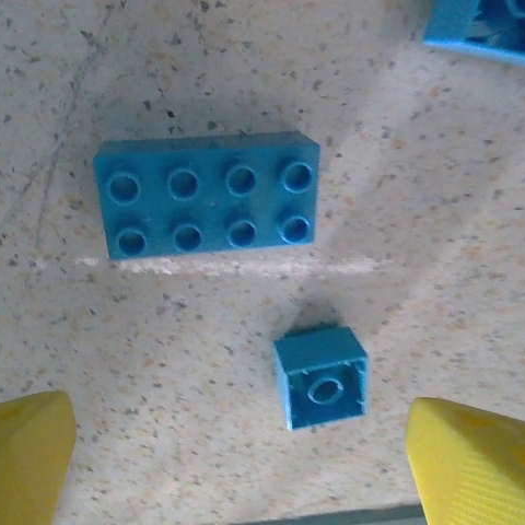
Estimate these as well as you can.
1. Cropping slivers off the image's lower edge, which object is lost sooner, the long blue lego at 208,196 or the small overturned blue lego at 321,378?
The small overturned blue lego
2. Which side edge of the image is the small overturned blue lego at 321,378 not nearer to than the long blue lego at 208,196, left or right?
Left
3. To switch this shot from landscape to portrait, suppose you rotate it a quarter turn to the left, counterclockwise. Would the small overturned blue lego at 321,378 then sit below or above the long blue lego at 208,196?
Above
